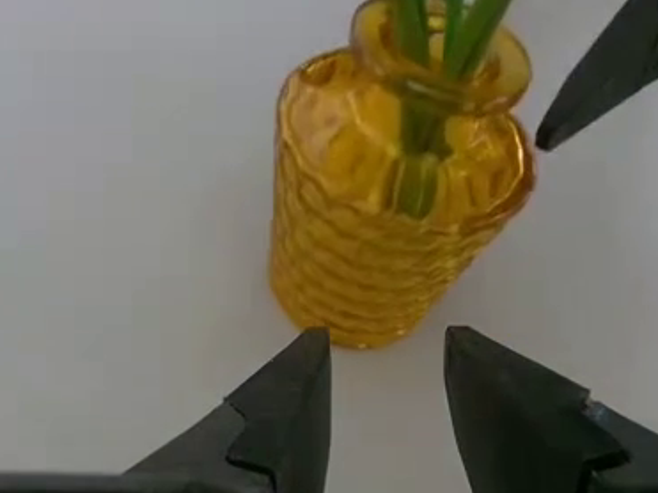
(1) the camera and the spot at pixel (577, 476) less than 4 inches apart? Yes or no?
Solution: Yes.
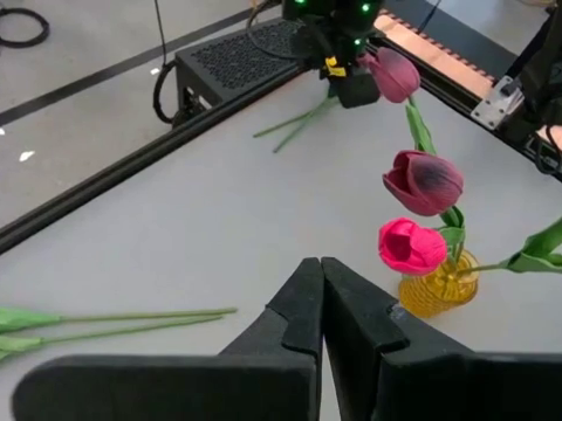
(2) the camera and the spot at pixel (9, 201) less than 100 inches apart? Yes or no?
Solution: Yes.
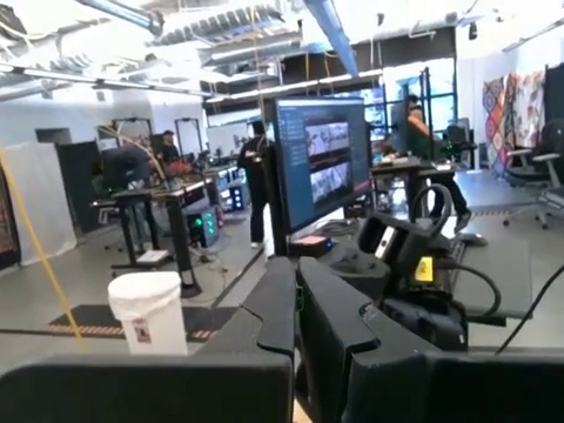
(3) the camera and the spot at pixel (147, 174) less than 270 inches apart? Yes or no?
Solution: Yes.
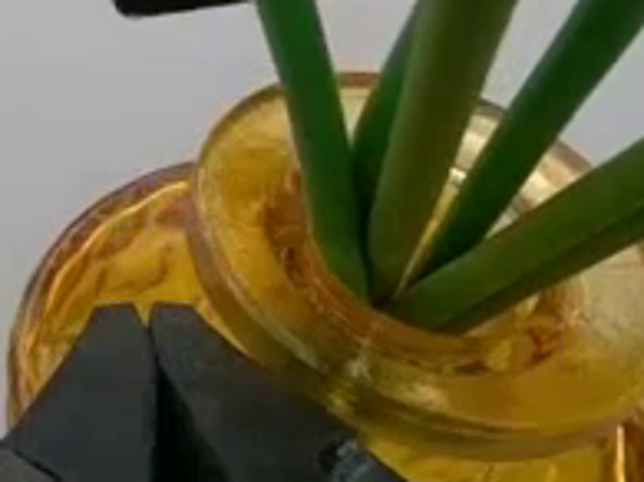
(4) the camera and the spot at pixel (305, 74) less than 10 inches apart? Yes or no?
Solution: Yes.
